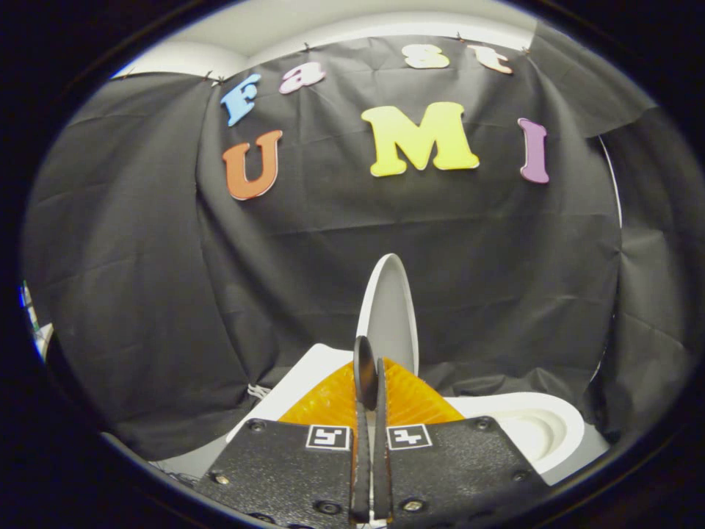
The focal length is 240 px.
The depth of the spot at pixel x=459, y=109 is sixty-three centimetres.
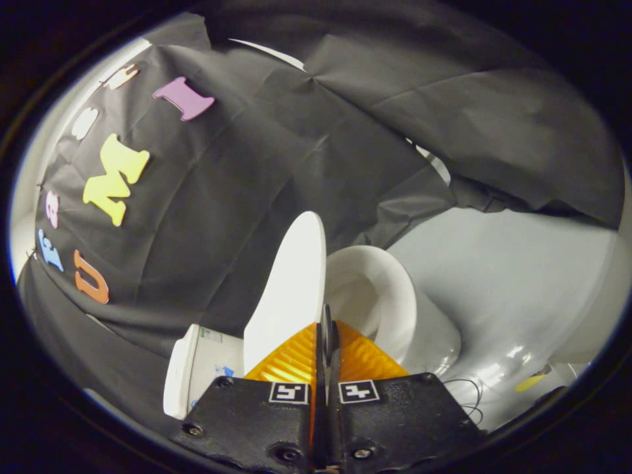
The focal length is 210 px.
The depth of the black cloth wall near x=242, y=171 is eighty-one centimetres.
